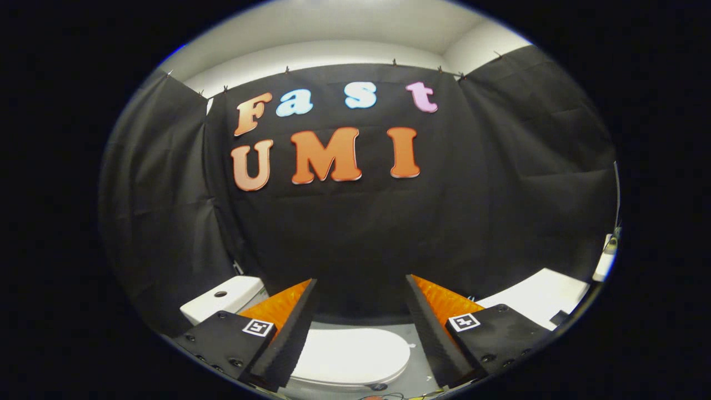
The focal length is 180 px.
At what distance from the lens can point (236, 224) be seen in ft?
3.385

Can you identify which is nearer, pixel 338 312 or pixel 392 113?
pixel 392 113

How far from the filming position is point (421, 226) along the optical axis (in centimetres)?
99.3

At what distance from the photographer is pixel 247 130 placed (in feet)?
3.058

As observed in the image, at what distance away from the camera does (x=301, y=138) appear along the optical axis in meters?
0.946

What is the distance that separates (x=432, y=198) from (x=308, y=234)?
2.511 ft

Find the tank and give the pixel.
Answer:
(224, 297)

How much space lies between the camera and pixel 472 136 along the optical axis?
91.9 centimetres

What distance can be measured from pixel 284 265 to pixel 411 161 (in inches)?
43.18

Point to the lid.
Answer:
[355, 355]

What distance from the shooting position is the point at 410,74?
0.950 metres

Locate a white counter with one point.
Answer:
(536,297)

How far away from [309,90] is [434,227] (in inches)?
51.29

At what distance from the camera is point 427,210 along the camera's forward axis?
98.6cm

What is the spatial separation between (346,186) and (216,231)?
37.61 inches

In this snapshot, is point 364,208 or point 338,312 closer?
point 364,208

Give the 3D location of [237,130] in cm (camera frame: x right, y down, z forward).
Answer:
(-86.5, -58.3, 92.8)

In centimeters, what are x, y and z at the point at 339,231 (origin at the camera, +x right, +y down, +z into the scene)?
(-12.2, 18.8, 100.1)

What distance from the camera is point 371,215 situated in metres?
0.989
